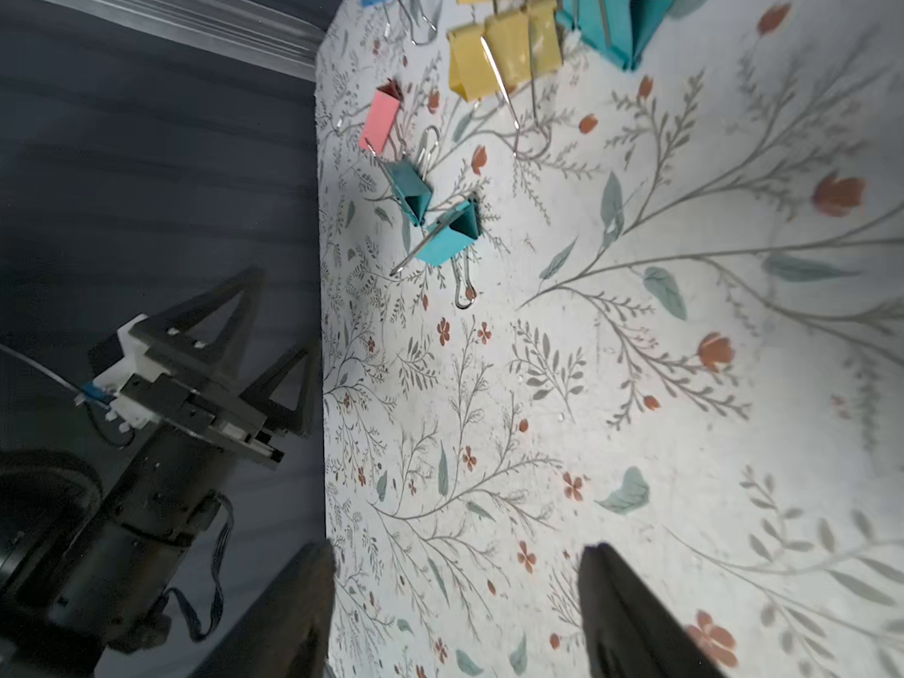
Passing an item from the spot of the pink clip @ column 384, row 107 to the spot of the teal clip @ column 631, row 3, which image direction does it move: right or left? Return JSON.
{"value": "right"}
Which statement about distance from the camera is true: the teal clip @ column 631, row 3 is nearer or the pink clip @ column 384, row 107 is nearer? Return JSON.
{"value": "the teal clip is nearer"}
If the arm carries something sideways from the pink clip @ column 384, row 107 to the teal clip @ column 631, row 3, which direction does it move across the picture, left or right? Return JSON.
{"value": "right"}
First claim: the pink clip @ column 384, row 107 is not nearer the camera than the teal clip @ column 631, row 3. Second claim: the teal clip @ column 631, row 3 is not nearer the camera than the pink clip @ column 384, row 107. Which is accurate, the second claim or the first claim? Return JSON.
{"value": "the first claim"}
